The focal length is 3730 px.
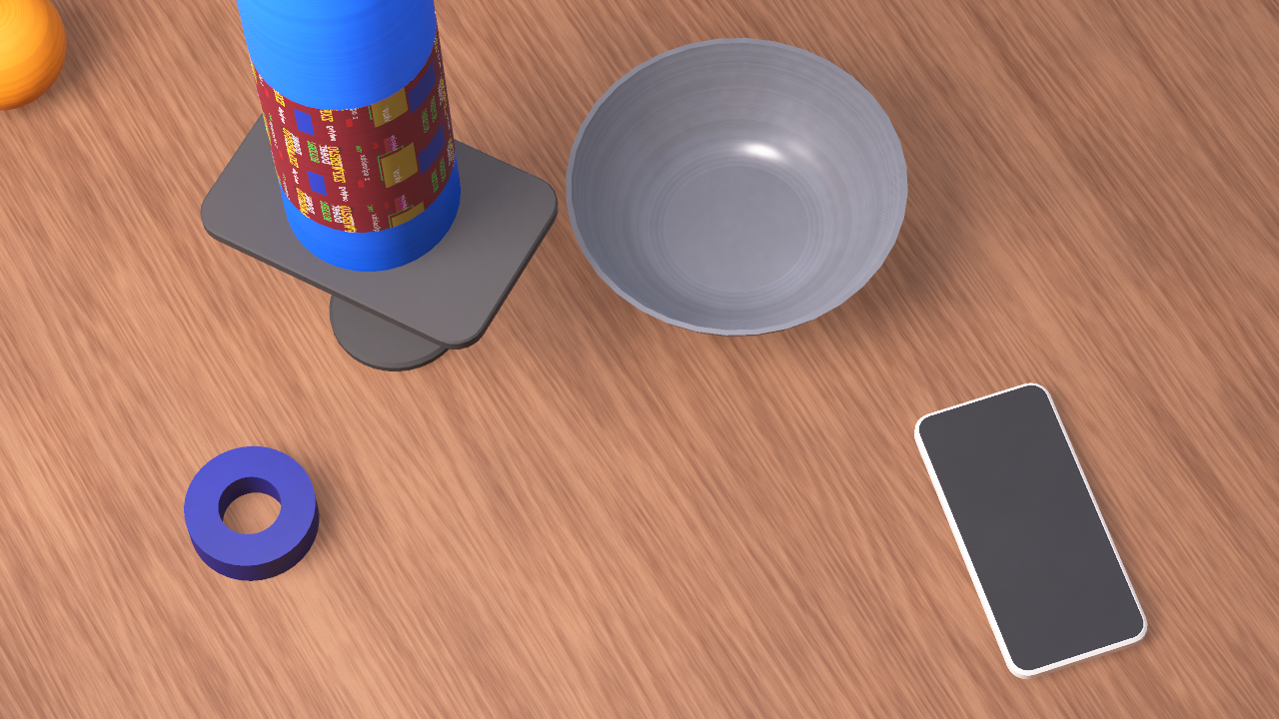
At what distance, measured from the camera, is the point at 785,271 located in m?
1.955

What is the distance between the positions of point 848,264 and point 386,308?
0.848 feet

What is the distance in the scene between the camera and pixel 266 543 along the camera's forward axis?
187.5cm

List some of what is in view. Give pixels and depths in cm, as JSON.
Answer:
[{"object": "bowl", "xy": [736, 187], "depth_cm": 197.8}]

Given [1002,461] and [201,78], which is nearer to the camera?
[1002,461]

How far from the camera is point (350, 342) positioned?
6.360 ft

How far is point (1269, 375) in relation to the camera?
192.3cm

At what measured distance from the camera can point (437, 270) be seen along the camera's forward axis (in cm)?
183.6

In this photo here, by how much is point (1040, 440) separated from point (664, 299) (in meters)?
0.208

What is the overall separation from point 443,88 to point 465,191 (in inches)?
4.32

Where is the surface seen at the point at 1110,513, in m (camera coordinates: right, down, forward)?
(0.239, 0.078, 1.890)

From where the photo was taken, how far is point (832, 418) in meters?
1.919

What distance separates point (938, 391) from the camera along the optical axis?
1.924 meters

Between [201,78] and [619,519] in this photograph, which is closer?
[619,519]

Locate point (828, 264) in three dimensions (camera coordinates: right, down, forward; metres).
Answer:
(0.099, -0.050, 1.949)

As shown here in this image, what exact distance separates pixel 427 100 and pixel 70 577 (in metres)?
0.338

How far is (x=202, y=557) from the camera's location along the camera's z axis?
188.8 cm
